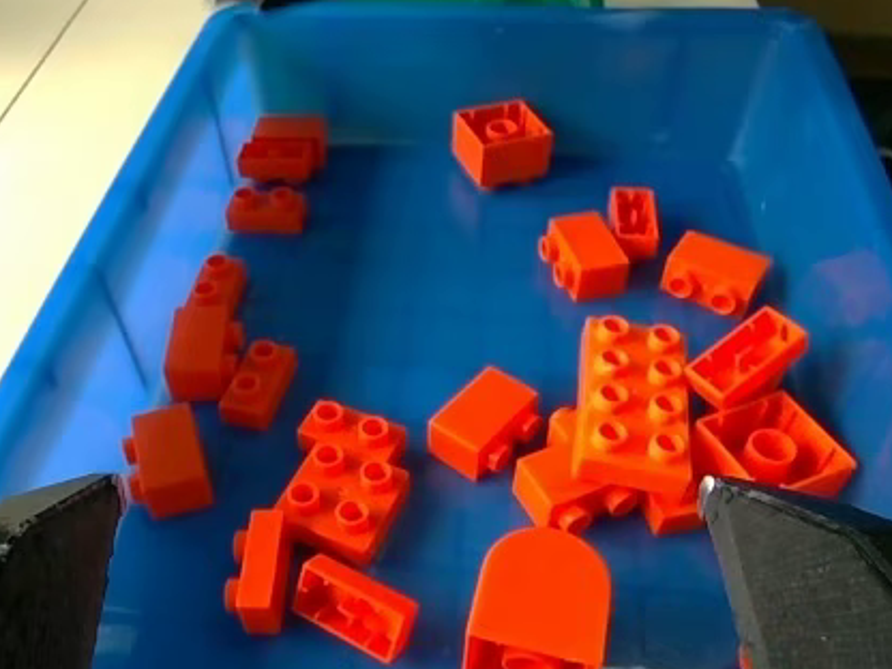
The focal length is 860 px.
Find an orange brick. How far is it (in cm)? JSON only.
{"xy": [633, 393], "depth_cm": 24.4}
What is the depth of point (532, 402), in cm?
25.4
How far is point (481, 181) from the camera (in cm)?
33.3
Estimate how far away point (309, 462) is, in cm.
24.7
